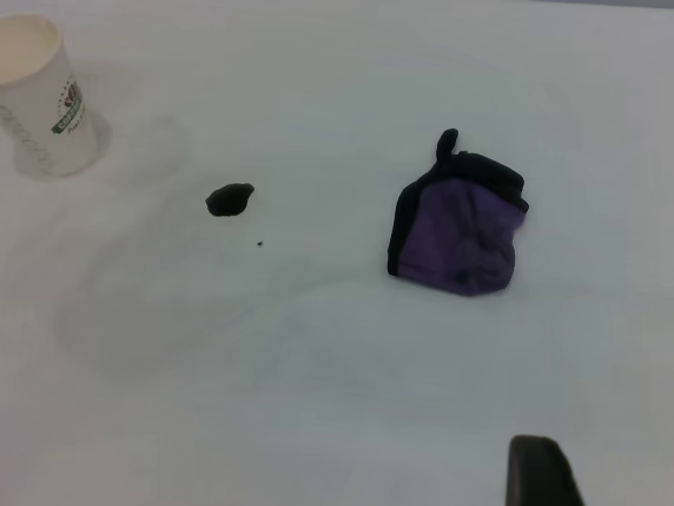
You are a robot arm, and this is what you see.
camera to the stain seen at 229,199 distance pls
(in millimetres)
Somewhere near 617mm.
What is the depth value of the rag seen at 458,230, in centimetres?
It's about 56.3cm away.
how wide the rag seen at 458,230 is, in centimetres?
Around 10.1cm across.
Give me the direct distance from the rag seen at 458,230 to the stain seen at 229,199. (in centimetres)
20.1cm or so.
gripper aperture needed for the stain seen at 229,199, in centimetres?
It's about 3.7cm across.
